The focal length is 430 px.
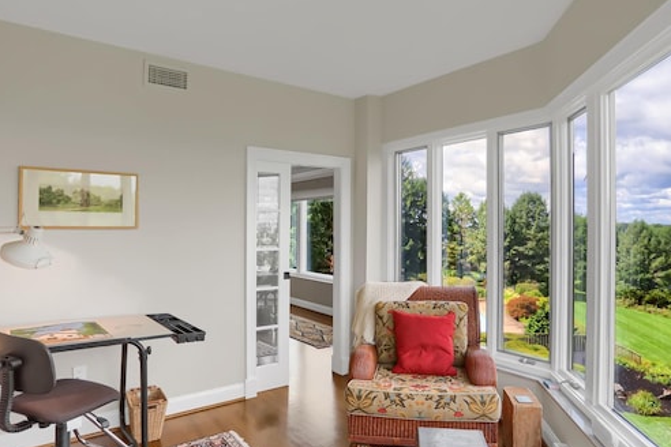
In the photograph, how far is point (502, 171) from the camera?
330cm

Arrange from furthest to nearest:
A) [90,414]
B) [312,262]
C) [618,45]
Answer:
1. [312,262]
2. [90,414]
3. [618,45]

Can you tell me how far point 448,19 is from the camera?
8.60 ft

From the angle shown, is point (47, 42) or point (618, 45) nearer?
point (618, 45)

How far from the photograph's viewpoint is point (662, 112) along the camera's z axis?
5.94 ft

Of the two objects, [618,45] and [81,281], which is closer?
[618,45]

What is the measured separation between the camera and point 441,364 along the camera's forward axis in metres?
2.78

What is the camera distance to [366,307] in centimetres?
320

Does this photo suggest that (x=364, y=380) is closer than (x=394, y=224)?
Yes

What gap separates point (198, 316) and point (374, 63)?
2377 millimetres

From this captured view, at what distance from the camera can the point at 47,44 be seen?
279 centimetres

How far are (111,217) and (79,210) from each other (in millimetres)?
190

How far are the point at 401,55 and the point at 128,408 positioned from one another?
10.2 feet

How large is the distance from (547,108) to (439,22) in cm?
94

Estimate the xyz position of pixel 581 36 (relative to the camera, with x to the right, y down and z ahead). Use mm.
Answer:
(1317, -1001, 2305)

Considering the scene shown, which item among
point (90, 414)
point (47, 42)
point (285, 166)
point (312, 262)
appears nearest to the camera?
point (90, 414)

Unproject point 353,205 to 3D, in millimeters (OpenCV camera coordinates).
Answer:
(180, -176, 4186)

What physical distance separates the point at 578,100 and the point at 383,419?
2186 millimetres

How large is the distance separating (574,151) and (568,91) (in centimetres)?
41

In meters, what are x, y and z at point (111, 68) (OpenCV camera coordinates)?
(-1.53, -1.05, 3.00)

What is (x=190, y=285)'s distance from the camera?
3314 mm

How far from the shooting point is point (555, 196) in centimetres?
288

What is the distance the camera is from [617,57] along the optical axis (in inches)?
77.4
